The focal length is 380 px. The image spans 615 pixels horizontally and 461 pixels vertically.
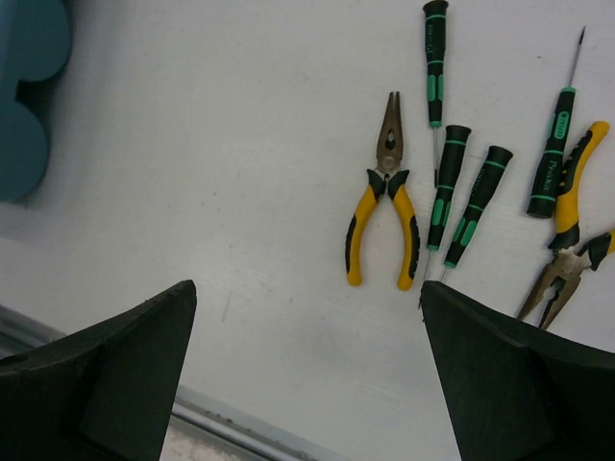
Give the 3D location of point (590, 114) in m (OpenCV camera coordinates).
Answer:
(0.207, -0.088, 0.277)

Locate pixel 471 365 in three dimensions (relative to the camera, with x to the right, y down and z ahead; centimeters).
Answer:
(4.4, 3.7, 10.5)

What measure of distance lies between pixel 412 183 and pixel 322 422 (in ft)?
0.71

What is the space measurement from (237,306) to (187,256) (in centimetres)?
6.8

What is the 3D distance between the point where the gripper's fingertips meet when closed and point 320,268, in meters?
0.18

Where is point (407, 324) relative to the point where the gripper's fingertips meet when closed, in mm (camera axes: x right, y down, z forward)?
(80, 51, 159)

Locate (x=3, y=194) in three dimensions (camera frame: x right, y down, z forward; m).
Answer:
(-0.292, -0.037, 0.353)

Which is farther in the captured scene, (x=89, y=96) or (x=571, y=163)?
(x=89, y=96)

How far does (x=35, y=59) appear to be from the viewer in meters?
0.35

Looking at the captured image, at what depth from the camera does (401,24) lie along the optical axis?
313 mm

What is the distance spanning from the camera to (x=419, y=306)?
30.5cm

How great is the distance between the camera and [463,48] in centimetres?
30.0

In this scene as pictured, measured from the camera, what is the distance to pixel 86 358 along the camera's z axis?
3.09 inches

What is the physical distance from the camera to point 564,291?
27.1cm

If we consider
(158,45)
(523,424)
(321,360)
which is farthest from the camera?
(158,45)

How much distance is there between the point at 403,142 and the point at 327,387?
8.46 inches

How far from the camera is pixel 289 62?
1.103 ft

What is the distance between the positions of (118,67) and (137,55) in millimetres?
25

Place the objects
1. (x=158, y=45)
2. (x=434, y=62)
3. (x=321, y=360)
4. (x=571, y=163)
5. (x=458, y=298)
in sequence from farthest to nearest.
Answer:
1. (x=158, y=45)
2. (x=321, y=360)
3. (x=434, y=62)
4. (x=571, y=163)
5. (x=458, y=298)

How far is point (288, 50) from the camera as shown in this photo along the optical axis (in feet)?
1.10

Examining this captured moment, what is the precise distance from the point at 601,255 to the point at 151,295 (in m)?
0.38

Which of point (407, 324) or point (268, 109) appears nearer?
point (407, 324)

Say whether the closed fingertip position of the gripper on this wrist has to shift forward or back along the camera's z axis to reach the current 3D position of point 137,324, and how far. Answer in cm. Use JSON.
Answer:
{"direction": "back", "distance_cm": 4.7}

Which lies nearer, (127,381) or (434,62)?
(127,381)

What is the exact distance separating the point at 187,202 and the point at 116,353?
285 millimetres

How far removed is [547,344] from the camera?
83mm

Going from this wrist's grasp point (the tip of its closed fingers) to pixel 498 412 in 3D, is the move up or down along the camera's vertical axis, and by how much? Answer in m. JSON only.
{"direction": "down", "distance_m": 0.020}
